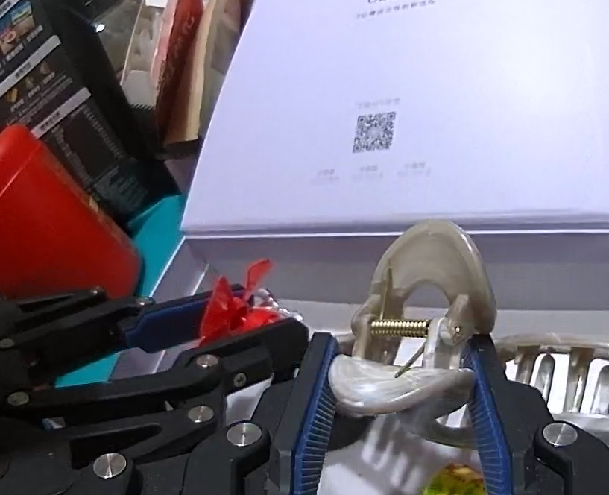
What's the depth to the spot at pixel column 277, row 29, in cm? 25.7 cm
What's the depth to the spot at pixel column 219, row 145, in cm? 24.9 cm
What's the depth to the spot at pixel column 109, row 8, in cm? 40.9 cm
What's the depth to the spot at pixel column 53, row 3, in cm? 27.2 cm
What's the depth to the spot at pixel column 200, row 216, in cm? 23.9 cm
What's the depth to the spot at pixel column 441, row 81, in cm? 18.3 cm
